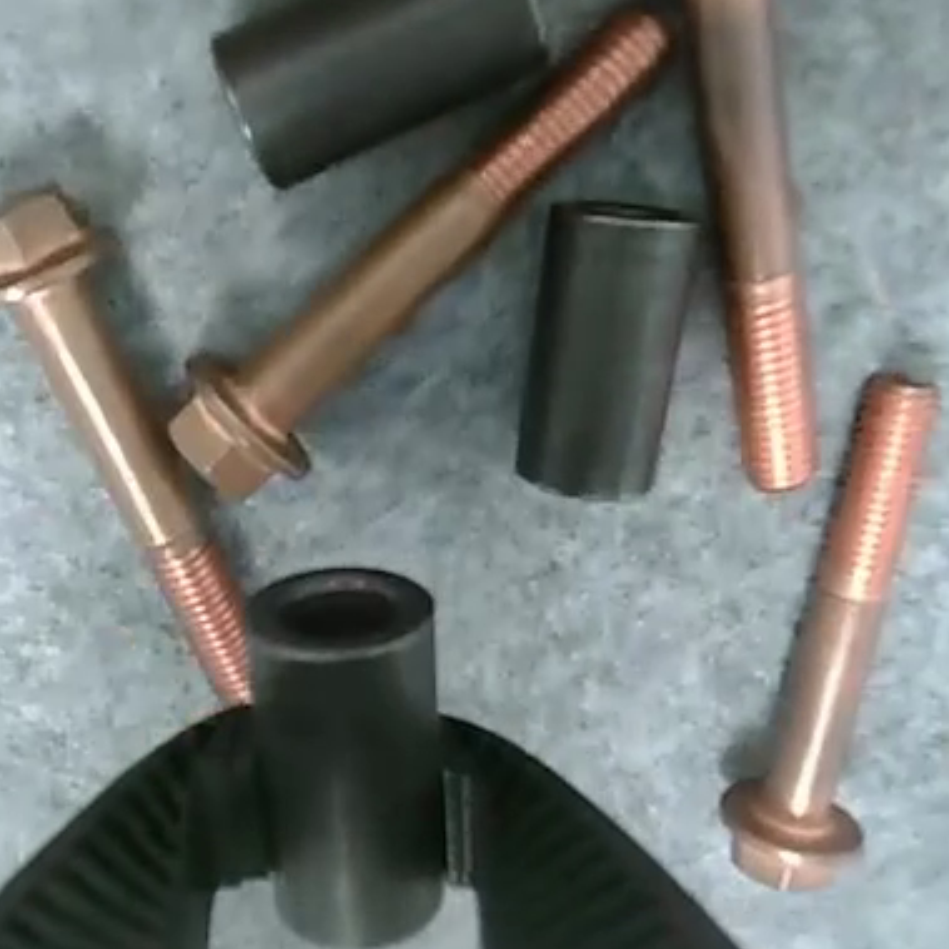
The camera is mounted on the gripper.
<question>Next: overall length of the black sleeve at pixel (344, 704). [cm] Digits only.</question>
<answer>3.9</answer>
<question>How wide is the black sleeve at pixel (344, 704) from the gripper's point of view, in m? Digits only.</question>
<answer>0.018</answer>
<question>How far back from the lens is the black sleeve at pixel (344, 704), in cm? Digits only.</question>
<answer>11.0</answer>
